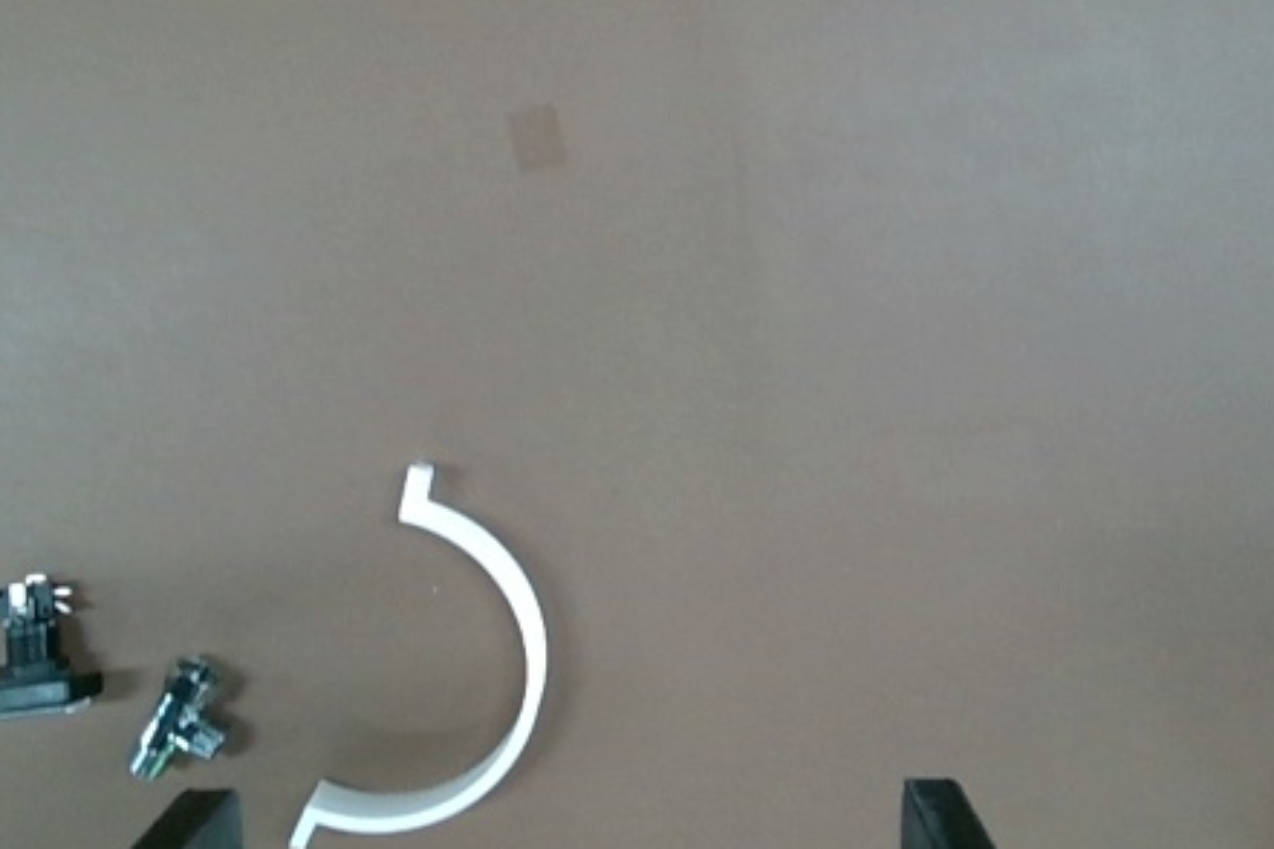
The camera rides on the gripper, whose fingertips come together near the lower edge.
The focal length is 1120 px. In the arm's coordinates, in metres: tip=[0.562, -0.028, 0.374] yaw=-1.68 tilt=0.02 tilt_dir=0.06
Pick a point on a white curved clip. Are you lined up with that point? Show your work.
White curved clip: at (353, 810)
Going straight down, the gripper lands at: (631, 465)
Error right in the picture ~ -0.136 m
Error up in the picture ~ -0.163 m
Picture right, in the arm's axes = (cos(yaw), sin(yaw)) = (cos(-1.68), sin(-1.68)) = (-0.109, -0.994)
Picture up, in the arm's axes = (-sin(yaw), cos(yaw)) = (0.994, -0.109)
Move = error right * picture right + error up * picture up = -0.136 * (-0.109, -0.994) + (-0.163) * (0.994, -0.109) = (-0.147, 0.153) m
Target = tip + move = (0.562, -0.028) + (-0.147, 0.153) = (0.415, 0.125) m
Distance to move = sqrt((-0.147)**2 + 0.153**2) = 0.212 m
Lined up (within 0.02 m)? 0.212 >= 0.02, so no
